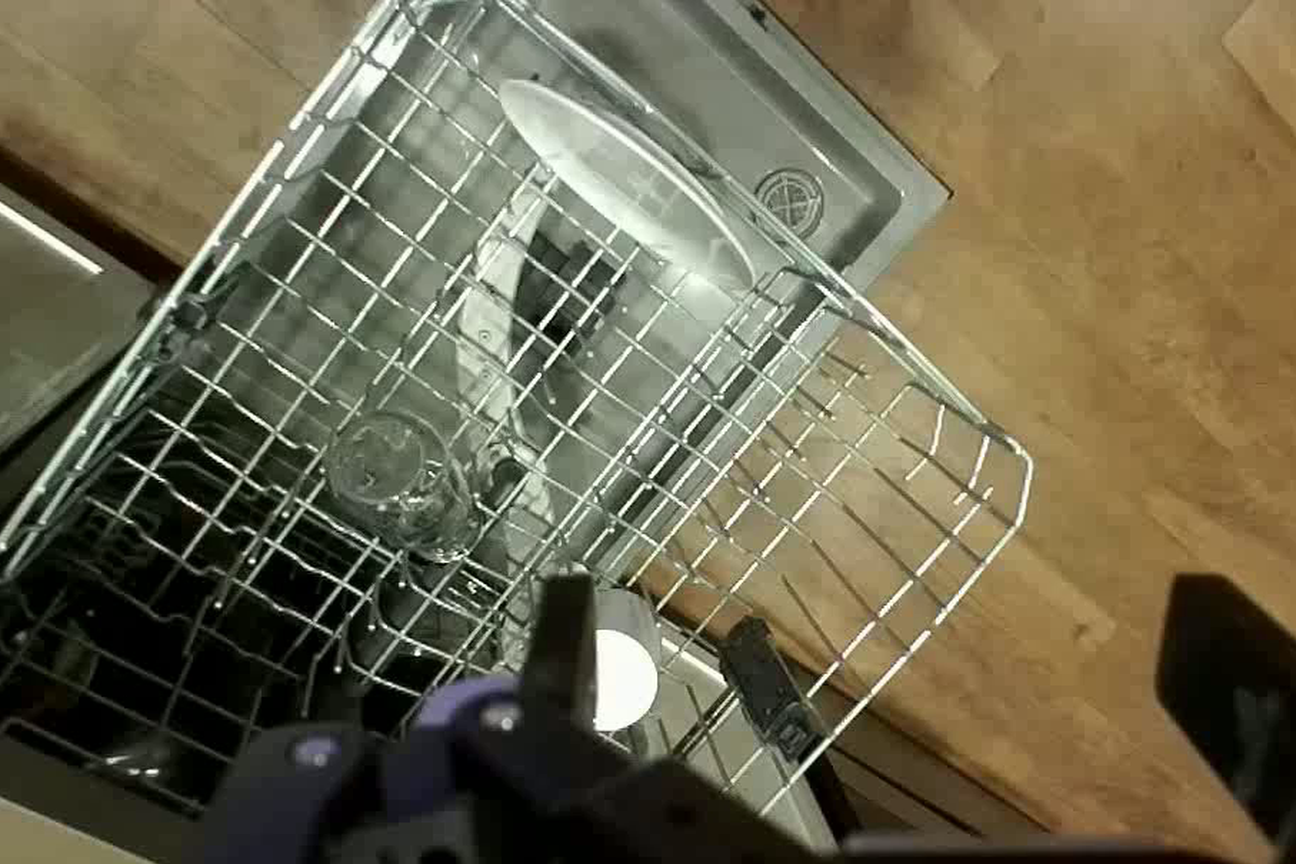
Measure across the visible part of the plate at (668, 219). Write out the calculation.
True size ≈ 18.8 cm
Edges: (508, 81), (754, 282)
Size in the image = sqrt((754 - 508)^2 + (282 - 81)^2) = 318 px
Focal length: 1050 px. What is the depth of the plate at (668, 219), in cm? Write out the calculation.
Distance = focal length * true size / size in the image = 1050 * 18.8 / 318 = 62.1 cm
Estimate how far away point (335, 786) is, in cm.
10.2
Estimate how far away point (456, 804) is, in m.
0.111
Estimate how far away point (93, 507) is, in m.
0.759
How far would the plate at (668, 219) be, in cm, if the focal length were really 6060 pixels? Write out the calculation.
Distance = focal length * true size / size in the image = 6060 * 18.8 / 318 = 358.3 cm
